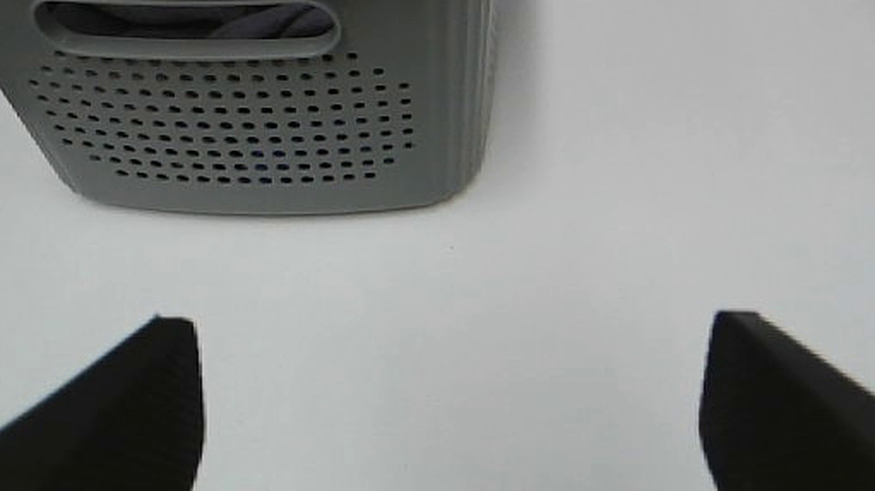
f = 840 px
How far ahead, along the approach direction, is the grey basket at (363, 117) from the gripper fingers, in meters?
0.257 metres.
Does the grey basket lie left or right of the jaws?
Left.
